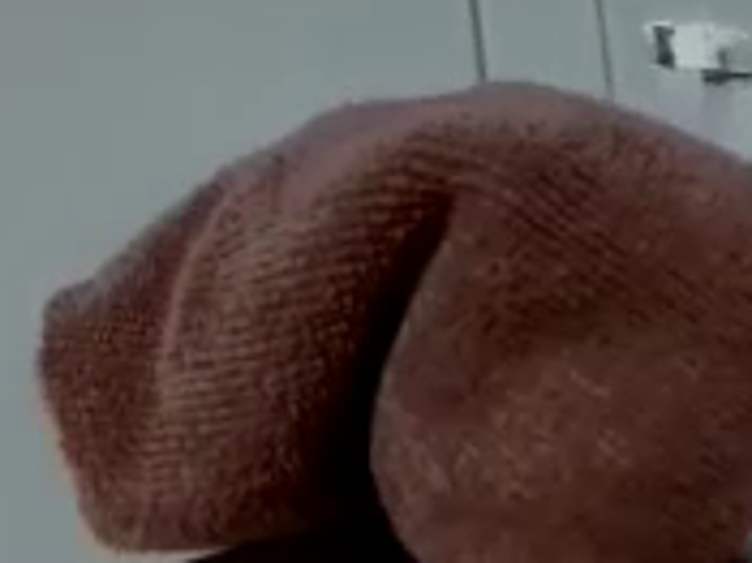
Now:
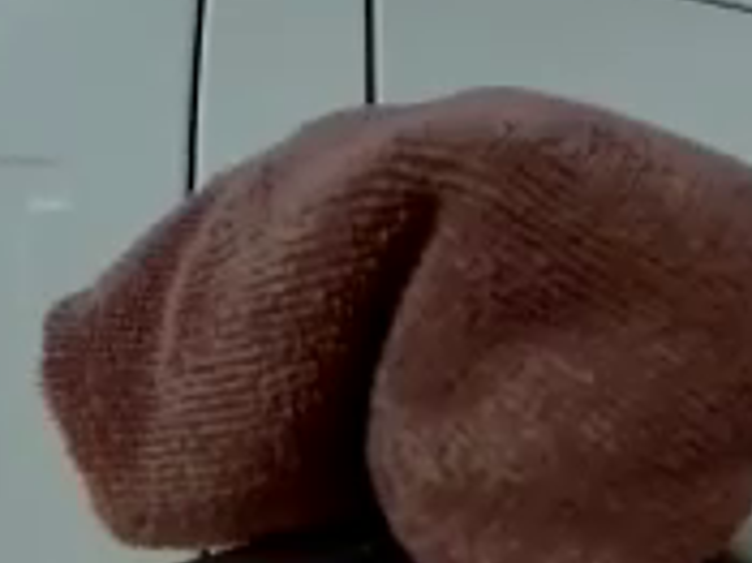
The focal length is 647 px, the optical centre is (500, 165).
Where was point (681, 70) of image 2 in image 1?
out of view
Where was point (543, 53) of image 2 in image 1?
out of view
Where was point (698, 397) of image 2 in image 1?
on the gripper
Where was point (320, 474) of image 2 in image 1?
on the gripper
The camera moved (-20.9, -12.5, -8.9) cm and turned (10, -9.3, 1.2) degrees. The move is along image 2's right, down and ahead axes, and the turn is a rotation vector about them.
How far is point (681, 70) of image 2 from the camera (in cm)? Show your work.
Same point in image 1: out of view, so can't triangulate
Estimated depth ~ 15.6 cm
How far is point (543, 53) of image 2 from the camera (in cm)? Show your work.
Same point in image 1: out of view, so can't triangulate
Estimated depth ~ 14.0 cm
